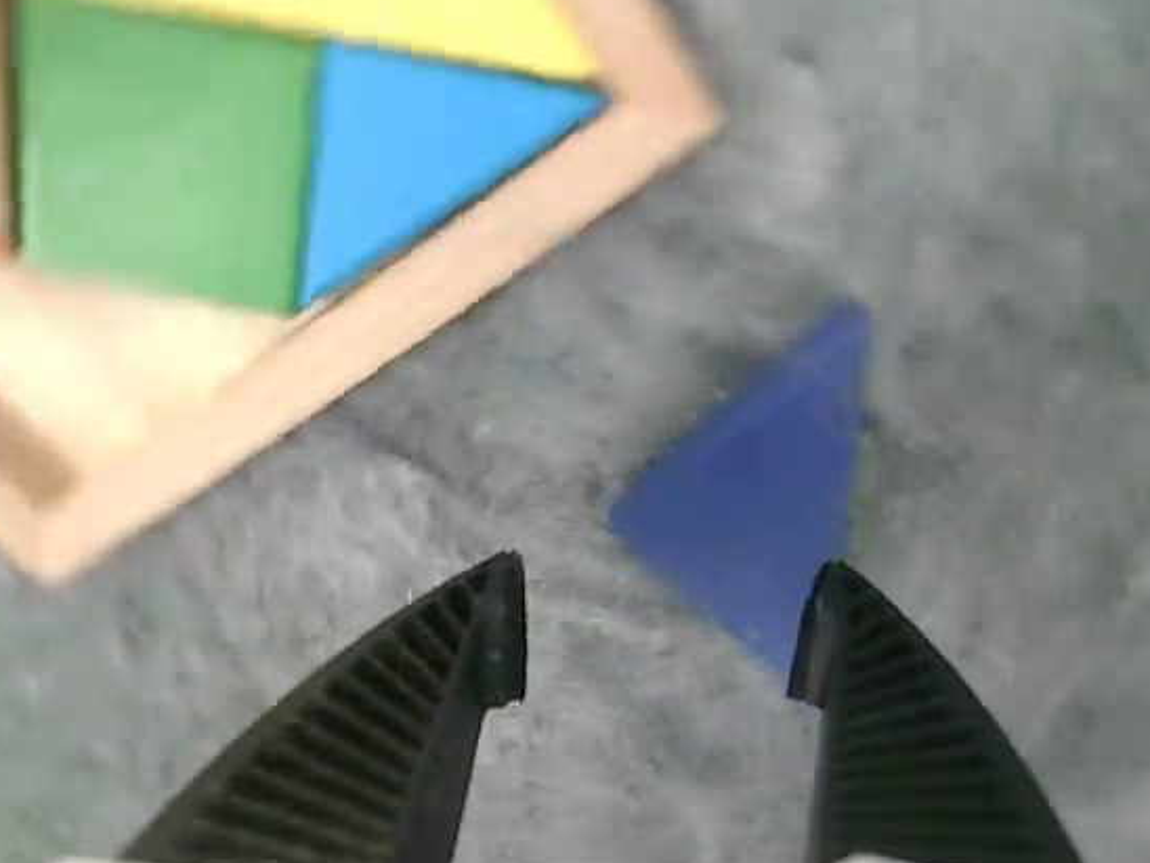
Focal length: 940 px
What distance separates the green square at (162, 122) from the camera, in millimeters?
121 millimeters
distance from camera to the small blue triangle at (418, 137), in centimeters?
12.3 centimeters
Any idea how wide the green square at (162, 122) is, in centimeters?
3.6 centimeters
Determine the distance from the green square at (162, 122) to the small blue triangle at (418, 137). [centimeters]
3.2 centimeters
